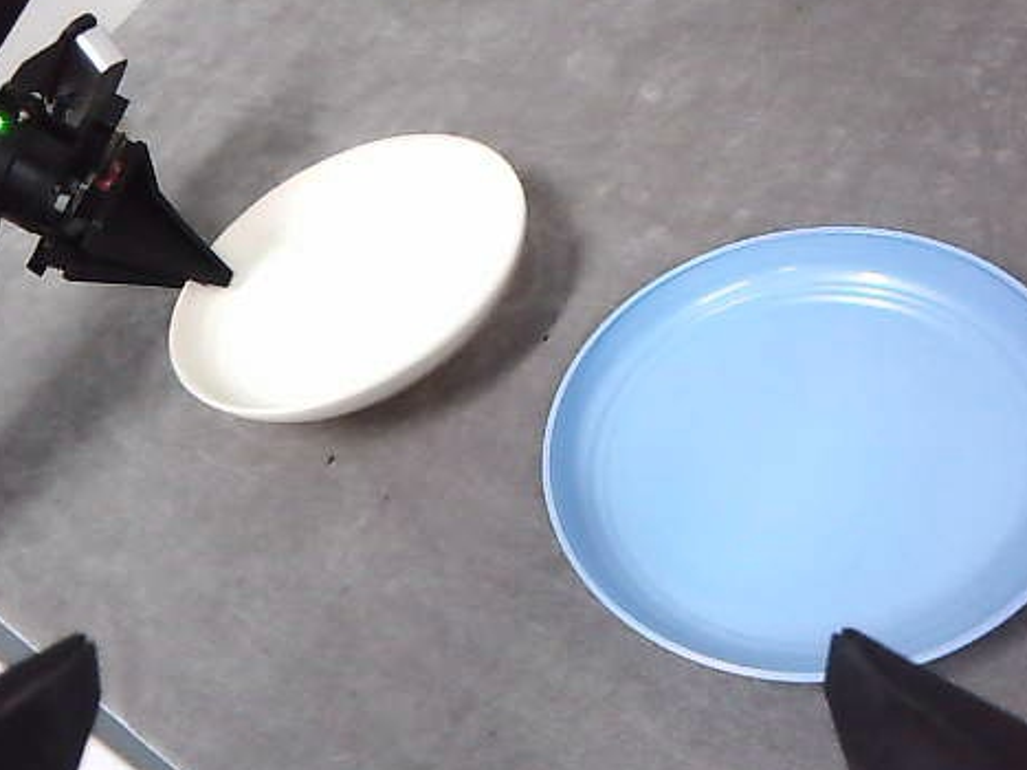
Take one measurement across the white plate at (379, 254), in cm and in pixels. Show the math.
Real size ≈ 19.4 cm
Edges: (189, 389), (512, 173)
Size in pixels = √((512 − 189)² + (389 − 173)²) = 389 px
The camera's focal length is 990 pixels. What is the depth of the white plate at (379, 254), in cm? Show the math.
Depth = focal length × real size / size in pixels = 990 × 19.4 / 389 = 49.4 cm
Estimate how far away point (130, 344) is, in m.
0.593
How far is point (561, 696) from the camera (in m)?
0.382
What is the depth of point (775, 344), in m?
0.421
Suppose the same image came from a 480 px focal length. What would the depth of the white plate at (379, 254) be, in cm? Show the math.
Depth = focal length × real size / size in pixels = 480 × 19.4 / 389 = 23.9 cm
